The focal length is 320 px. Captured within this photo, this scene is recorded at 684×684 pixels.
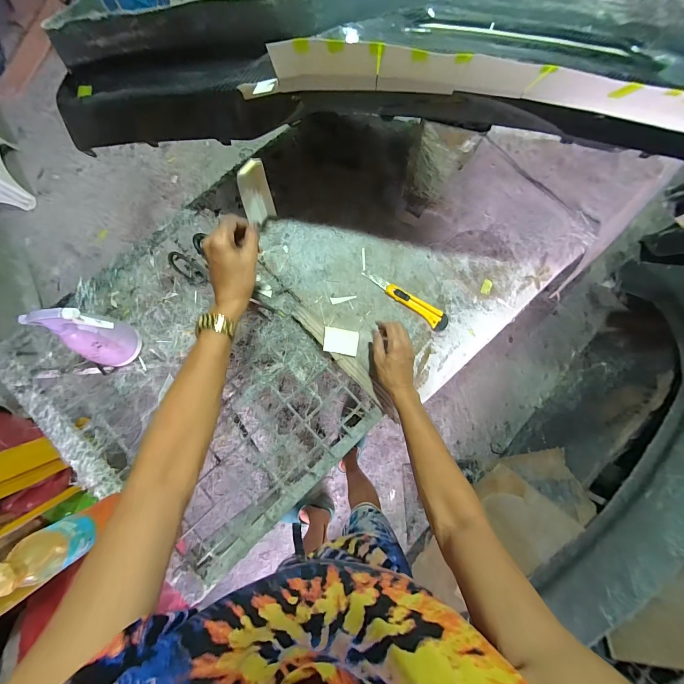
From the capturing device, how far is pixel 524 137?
0.748 m

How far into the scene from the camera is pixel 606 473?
1.086 metres

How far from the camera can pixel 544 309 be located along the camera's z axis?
4.552ft

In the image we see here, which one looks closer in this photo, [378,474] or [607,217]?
[607,217]

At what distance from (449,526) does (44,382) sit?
749 millimetres

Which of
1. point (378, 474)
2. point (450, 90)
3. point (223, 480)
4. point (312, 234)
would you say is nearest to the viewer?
point (450, 90)

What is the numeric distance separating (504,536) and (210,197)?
4.567 ft

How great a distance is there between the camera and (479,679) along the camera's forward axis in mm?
223

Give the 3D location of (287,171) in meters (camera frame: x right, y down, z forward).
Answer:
(-0.121, -0.378, 0.712)

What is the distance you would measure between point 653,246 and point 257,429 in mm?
1774

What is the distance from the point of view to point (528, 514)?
3.572 feet

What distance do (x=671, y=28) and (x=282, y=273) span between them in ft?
2.287

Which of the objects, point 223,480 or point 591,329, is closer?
point 223,480

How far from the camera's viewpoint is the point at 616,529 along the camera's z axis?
828mm

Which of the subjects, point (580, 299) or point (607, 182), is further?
point (580, 299)

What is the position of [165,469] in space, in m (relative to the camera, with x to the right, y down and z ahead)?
(-0.194, 0.140, 0.352)

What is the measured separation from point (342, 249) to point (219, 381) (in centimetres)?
40.8

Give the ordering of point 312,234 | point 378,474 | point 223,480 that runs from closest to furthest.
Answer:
point 223,480
point 312,234
point 378,474

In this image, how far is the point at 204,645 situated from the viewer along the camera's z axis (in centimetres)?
27.1

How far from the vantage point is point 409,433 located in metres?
0.518

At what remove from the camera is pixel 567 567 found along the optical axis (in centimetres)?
86.6

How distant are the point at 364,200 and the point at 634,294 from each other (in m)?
1.264

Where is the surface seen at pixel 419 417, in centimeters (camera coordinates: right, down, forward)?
(12.6, 12.3, 51.9)
